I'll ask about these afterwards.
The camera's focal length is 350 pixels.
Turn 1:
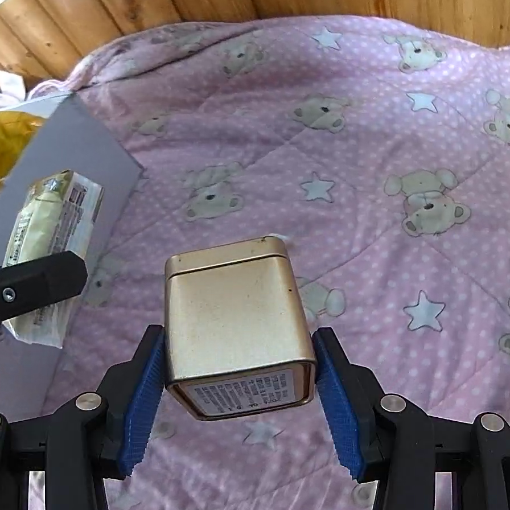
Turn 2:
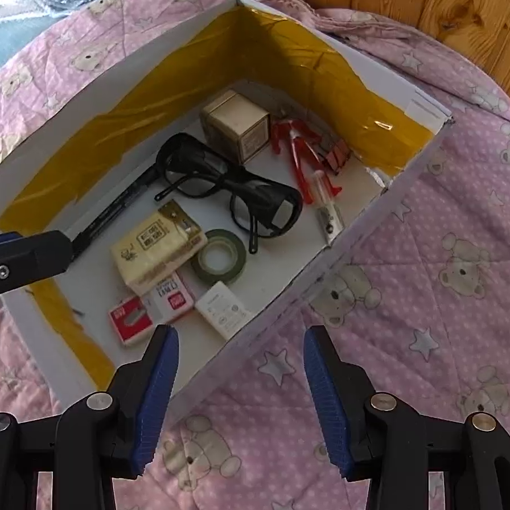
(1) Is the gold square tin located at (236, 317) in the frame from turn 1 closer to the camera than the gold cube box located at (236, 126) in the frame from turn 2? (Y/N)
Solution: Y
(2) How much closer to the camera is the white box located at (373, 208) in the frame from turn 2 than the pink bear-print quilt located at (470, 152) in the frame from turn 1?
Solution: 4.3 centimeters
